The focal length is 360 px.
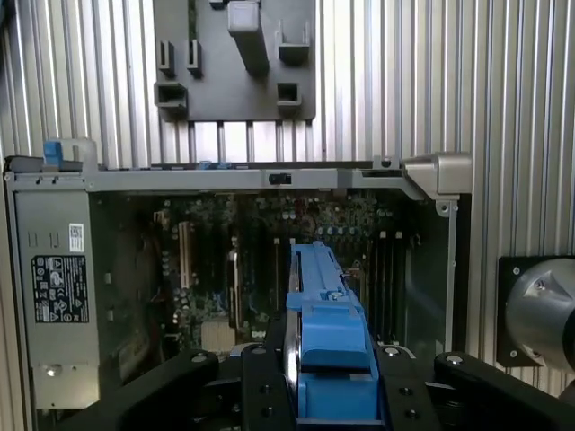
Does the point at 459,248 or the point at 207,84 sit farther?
the point at 207,84

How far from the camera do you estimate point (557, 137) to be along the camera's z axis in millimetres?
470

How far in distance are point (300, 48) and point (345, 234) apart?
237 mm

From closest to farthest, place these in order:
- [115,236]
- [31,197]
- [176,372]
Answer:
[176,372], [31,197], [115,236]

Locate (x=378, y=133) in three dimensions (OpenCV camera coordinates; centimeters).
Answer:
(12.1, -11.5, 47.0)

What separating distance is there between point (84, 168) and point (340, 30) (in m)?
0.351

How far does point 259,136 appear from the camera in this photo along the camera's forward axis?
0.469 metres

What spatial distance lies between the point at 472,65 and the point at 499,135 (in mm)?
100

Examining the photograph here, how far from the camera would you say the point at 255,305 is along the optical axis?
47.7 cm

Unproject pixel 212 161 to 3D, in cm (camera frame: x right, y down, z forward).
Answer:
(-9.9, -7.9, 47.2)

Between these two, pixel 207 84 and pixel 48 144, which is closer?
pixel 48 144

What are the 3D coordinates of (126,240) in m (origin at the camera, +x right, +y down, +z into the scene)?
(-0.177, 0.022, 0.390)

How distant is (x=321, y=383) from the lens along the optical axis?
4.04 inches

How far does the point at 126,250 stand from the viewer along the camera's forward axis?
0.390 metres

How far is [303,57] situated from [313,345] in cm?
41.9

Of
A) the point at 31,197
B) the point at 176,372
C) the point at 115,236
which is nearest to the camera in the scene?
the point at 176,372

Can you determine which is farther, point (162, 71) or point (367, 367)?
point (162, 71)

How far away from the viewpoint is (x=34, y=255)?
322mm

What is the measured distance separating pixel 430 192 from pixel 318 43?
0.268 metres

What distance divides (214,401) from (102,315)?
28.8 cm

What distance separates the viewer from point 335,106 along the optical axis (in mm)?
467

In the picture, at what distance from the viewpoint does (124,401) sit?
0.087 meters

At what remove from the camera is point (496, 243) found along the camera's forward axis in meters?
0.491
